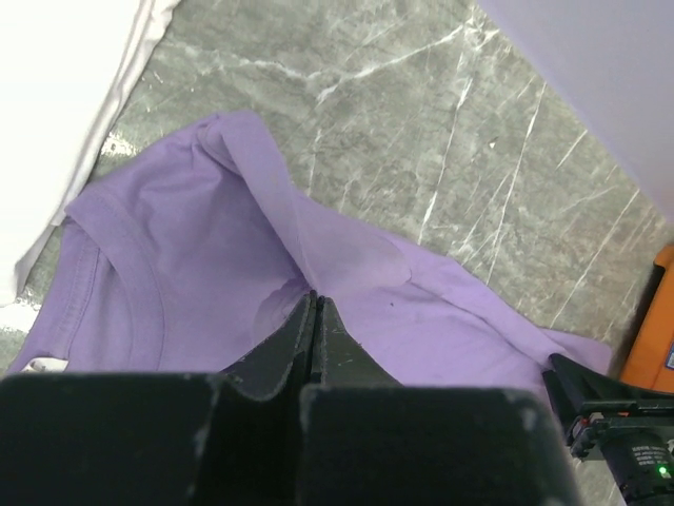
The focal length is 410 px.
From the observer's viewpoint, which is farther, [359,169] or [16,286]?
[359,169]

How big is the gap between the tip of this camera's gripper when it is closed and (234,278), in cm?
17.6

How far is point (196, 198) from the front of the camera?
281mm

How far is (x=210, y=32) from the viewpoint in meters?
0.273

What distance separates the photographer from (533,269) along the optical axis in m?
0.475

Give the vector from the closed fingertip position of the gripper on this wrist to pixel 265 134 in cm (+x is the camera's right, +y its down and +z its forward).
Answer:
(-3.8, -9.4, 11.0)

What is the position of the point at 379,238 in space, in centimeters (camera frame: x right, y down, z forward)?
(3.8, -1.4, 35.4)

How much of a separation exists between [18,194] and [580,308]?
0.594 m

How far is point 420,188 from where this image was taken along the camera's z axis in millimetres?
378

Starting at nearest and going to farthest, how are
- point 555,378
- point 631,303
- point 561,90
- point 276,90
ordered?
point 276,90 < point 561,90 < point 555,378 < point 631,303

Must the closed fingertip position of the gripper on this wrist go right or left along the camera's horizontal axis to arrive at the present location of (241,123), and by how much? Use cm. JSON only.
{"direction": "left", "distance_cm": 5.3}

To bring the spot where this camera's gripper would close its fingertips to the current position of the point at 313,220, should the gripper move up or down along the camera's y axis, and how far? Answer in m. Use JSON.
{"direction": "up", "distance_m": 0.044}

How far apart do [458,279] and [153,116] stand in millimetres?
301

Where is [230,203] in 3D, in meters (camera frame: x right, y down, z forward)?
(-0.075, -0.037, 0.295)

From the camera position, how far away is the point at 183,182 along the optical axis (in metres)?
0.275

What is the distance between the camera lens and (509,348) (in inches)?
18.54

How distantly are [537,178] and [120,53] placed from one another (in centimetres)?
40.9

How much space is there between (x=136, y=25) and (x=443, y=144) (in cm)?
26.2

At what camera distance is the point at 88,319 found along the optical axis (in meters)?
0.270

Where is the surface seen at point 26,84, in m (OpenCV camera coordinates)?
(-0.161, -0.089, 0.213)

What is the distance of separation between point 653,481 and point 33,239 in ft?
1.735

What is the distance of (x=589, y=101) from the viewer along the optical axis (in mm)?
440

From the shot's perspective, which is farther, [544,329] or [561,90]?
[544,329]

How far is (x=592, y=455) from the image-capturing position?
0.434 metres

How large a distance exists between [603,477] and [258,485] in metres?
0.817

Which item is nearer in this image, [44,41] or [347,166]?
[44,41]

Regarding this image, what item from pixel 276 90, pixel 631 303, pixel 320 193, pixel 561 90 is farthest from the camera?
pixel 631 303
